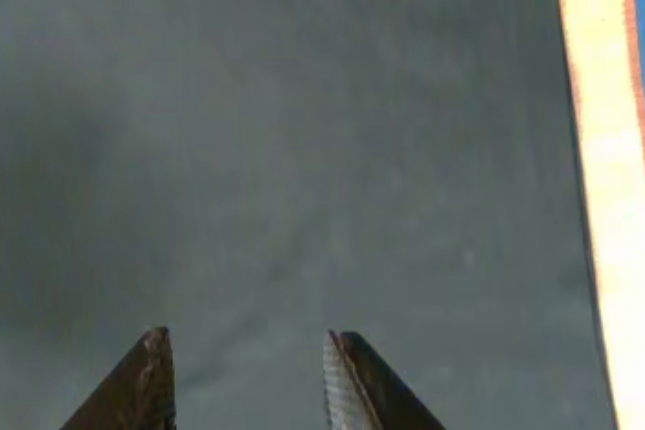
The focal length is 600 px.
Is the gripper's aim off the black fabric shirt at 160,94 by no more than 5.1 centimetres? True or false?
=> false
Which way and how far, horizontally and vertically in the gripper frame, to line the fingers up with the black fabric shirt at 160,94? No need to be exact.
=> 5 centimetres left; 4 centimetres down
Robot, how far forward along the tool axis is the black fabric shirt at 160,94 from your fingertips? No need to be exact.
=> about 22 centimetres
